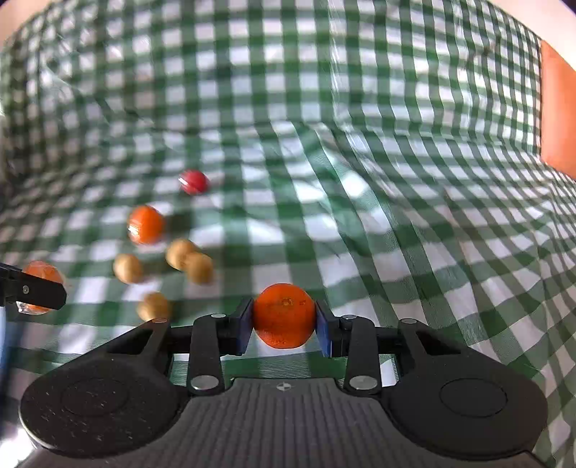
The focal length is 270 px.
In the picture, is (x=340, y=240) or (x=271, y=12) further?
(x=271, y=12)

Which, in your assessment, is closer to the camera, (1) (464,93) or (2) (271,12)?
(2) (271,12)

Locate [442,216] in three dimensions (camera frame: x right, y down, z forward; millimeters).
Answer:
(187, -32, 284)

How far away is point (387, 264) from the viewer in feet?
0.79

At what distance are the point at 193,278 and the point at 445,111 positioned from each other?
55.3 centimetres

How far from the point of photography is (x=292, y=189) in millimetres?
315

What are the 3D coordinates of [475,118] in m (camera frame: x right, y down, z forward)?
(0.423, -0.281, 0.449)

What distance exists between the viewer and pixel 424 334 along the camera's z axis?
79 millimetres

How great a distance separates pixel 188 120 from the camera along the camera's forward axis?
16.51 inches

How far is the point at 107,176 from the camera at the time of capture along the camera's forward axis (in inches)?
13.64

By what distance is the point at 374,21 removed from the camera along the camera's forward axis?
14.22 inches

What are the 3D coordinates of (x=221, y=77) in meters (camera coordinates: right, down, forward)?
(-0.114, -0.291, 0.398)

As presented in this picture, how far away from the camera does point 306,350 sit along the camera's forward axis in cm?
18.2

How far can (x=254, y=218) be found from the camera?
280 mm

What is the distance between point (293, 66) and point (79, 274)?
17.81 inches

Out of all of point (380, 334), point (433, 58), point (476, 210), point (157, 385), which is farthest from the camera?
point (433, 58)

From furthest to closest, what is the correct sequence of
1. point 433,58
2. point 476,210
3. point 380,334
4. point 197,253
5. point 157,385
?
1. point 433,58
2. point 476,210
3. point 197,253
4. point 380,334
5. point 157,385

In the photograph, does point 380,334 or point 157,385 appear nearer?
point 157,385

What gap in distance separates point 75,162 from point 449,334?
626mm

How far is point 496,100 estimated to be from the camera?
1.410ft

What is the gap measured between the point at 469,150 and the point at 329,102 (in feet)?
0.96

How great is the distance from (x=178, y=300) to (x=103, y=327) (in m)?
0.07

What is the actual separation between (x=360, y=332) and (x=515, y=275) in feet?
0.89
